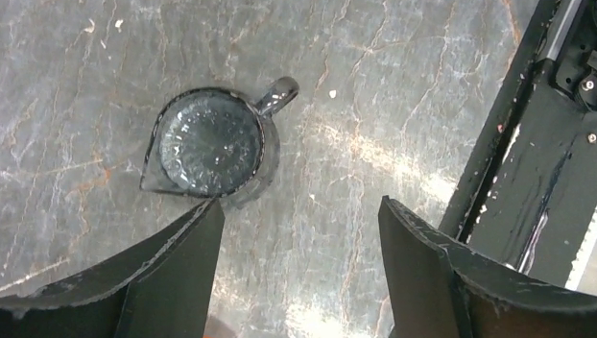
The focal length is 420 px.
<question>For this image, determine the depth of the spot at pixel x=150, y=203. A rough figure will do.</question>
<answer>15 in</answer>
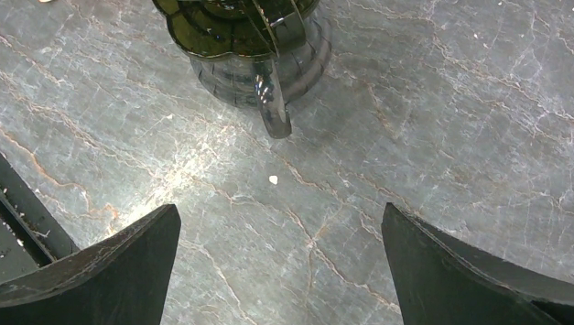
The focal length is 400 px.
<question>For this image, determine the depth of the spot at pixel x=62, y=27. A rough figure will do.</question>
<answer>13 in</answer>
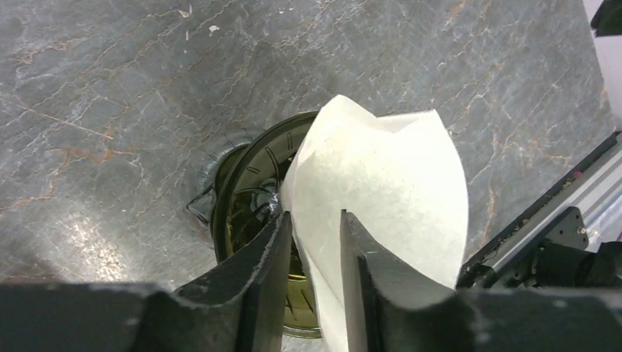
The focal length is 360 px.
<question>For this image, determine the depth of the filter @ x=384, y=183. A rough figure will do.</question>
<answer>6 in</answer>
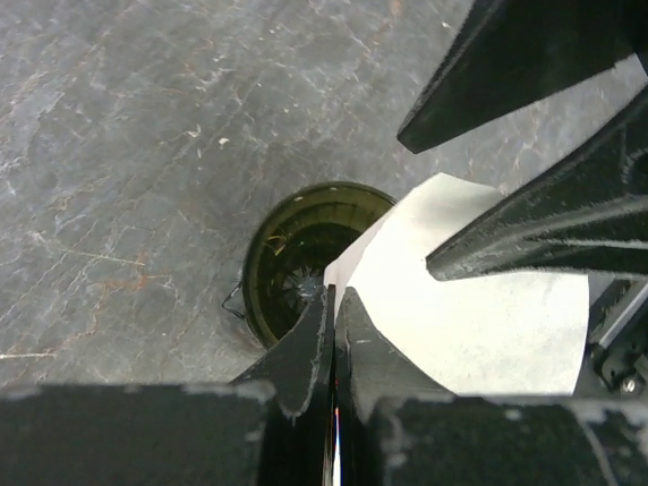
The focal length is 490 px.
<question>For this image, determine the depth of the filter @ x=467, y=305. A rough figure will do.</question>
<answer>6 in</answer>
